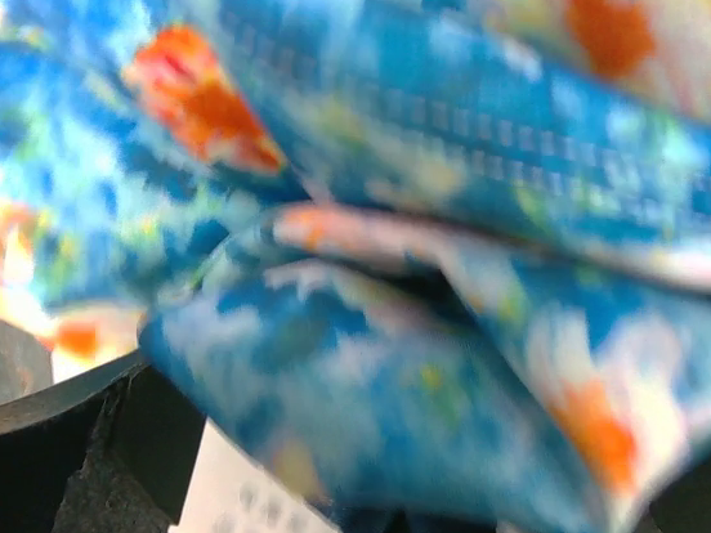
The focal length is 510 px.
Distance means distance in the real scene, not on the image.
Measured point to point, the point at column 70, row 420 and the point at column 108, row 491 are 0.7 in apart.
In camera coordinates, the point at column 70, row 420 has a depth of 3.1 in.
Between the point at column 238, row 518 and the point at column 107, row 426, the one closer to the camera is the point at column 107, row 426.
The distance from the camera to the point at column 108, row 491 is 3.5 in.
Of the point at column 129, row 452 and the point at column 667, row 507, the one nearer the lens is the point at column 667, row 507.
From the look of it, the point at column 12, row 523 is 2.6 in from the camera.
